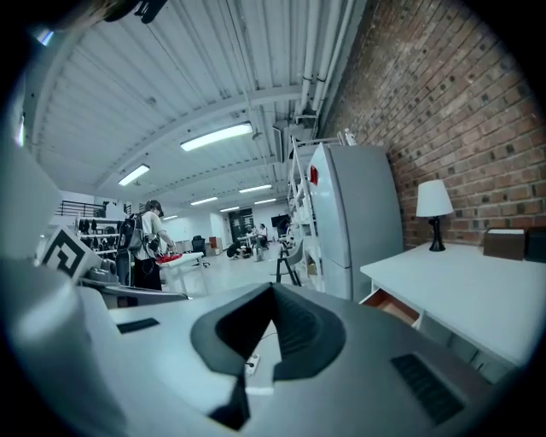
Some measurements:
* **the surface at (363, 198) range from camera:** 0.75m
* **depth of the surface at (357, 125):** 1.07m
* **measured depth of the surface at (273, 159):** 3.32m
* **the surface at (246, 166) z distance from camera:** 3.35m
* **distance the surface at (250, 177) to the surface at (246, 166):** 0.51m
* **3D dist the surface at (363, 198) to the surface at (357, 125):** 0.97m
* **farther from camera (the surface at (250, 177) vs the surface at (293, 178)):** The surface at (250, 177)
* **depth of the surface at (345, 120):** 1.24m
